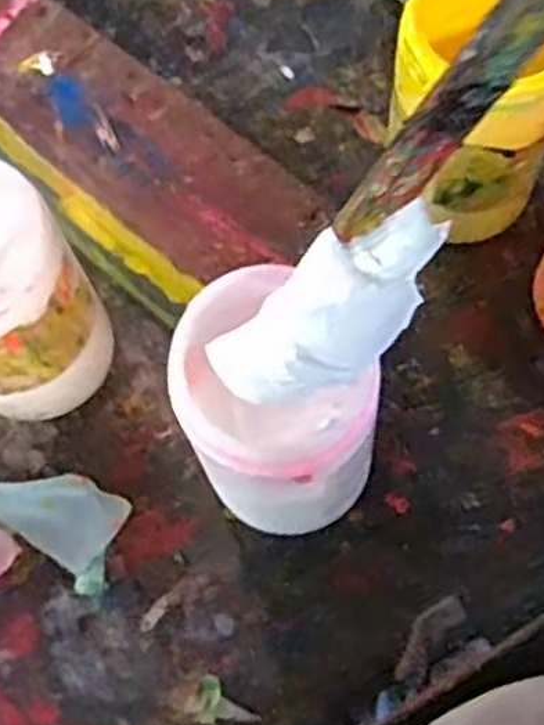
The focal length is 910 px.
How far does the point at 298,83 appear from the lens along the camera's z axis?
0.640 metres

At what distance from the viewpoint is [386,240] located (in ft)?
0.951

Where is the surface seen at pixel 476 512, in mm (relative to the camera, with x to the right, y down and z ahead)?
(119, 86, 543)

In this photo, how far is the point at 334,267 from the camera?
0.966ft

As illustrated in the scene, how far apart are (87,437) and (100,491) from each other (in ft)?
0.118

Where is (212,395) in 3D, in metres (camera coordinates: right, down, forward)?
(-0.026, 0.013, 0.399)

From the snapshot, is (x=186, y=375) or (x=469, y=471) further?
(x=469, y=471)

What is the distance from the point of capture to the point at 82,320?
499mm

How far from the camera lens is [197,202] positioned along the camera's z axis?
1.935 ft

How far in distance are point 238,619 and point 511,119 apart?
308 millimetres

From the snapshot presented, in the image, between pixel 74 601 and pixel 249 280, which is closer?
pixel 249 280

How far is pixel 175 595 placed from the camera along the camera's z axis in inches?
20.76

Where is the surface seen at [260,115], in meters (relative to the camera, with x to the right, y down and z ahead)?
(-0.008, -0.176, 0.634)

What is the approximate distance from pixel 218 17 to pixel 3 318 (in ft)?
1.128

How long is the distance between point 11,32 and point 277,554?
0.422 m

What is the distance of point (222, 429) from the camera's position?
15.64 inches

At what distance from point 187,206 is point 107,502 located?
0.634 feet

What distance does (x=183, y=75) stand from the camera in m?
0.648

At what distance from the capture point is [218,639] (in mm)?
518
